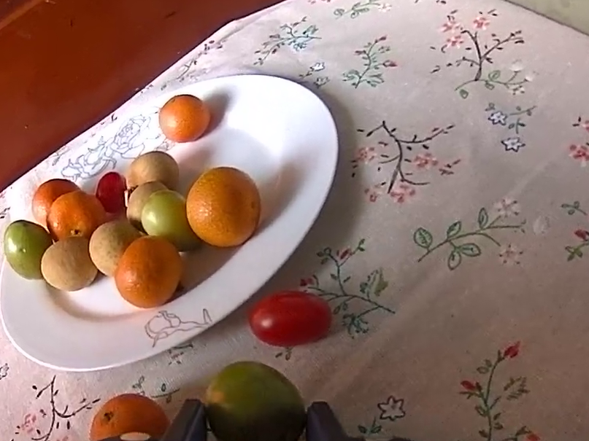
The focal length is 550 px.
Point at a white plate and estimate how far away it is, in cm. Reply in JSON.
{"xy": [298, 139], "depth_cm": 26.1}
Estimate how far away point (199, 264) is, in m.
0.24
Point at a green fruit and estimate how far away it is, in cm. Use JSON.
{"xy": [255, 412], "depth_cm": 13.2}
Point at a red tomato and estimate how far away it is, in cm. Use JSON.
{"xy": [288, 318], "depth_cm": 19.5}
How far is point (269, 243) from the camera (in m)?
0.22
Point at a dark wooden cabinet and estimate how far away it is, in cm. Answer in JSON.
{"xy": [86, 8], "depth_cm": 34.1}
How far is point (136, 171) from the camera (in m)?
0.28
